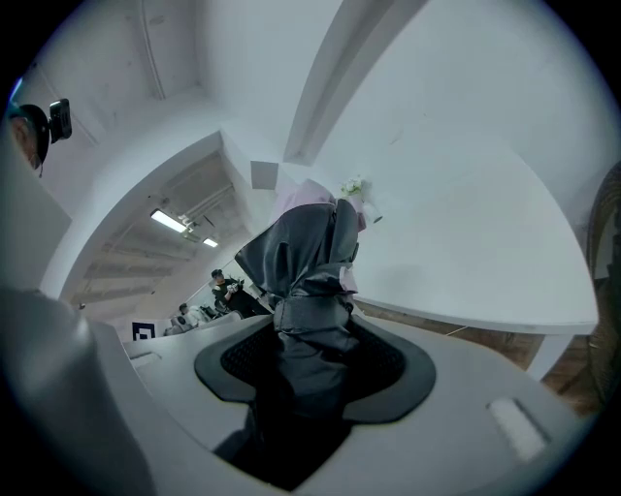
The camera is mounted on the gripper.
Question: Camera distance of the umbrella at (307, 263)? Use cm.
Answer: 9.5

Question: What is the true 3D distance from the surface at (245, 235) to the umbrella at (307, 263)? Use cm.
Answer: 583.8

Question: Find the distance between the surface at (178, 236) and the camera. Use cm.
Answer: 357.2

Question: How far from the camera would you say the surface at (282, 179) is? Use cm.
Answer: 109.0

